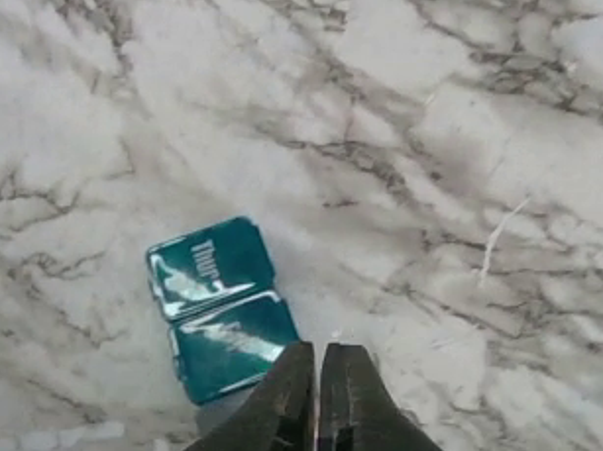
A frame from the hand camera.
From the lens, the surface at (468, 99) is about 31 centimeters away.
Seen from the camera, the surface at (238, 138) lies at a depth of 31 centimeters.
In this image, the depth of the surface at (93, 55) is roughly 33 centimeters.
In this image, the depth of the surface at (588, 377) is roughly 26 centimeters.
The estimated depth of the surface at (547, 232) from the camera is 28 centimeters.
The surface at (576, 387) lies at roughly 26 centimeters from the camera.
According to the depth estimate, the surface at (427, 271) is 28 centimeters from the camera.
